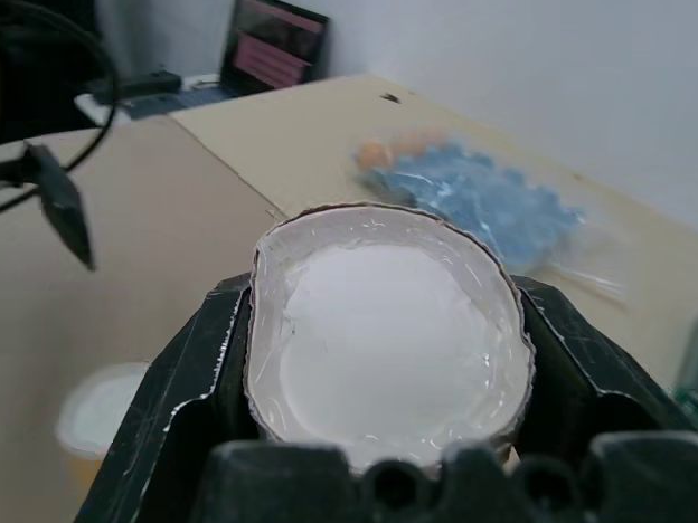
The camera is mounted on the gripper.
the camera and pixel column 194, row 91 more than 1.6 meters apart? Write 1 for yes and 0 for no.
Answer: 0
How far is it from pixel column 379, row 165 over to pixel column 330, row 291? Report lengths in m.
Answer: 0.447 meters
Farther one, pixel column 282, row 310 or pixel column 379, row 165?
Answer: Pixel column 379, row 165
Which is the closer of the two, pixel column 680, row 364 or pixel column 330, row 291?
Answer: Pixel column 330, row 291
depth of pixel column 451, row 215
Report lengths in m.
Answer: 0.447 meters
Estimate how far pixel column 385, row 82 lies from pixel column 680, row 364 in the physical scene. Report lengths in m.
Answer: 0.642 meters
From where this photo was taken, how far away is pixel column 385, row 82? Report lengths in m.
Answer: 0.815 meters
